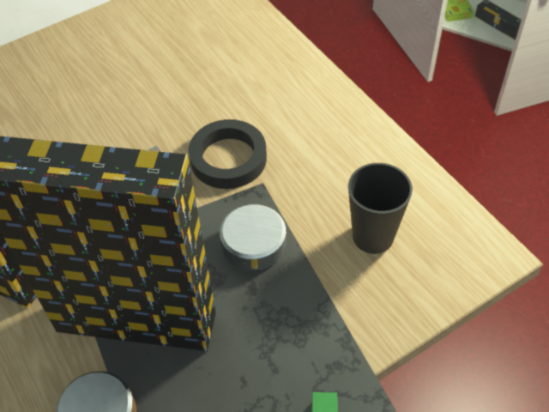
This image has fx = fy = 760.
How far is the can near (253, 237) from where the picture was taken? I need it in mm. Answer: 967 millimeters
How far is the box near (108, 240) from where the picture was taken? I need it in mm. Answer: 741 millimeters
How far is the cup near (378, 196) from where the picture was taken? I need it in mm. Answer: 982 millimeters
